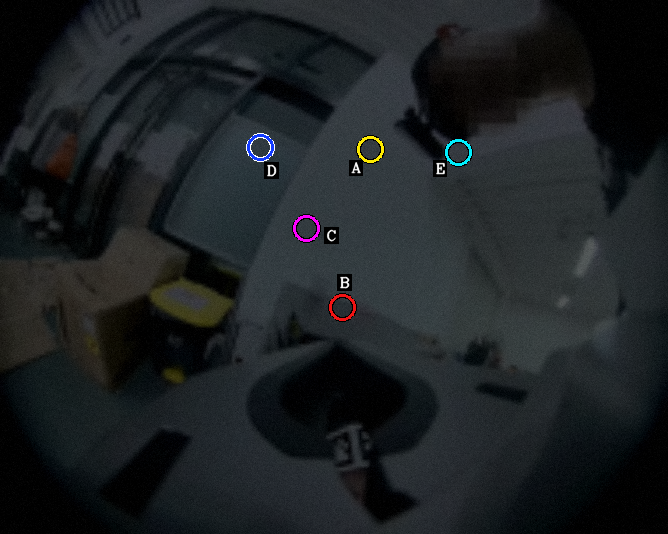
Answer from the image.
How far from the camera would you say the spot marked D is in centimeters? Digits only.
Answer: 114.9
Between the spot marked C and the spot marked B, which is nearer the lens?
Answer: spot marked B
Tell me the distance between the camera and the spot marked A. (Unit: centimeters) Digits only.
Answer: 117.6
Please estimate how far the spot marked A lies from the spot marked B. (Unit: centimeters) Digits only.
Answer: 131.4
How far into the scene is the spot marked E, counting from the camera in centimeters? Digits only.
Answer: 112.6
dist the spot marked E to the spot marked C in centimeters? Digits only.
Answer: 166.0
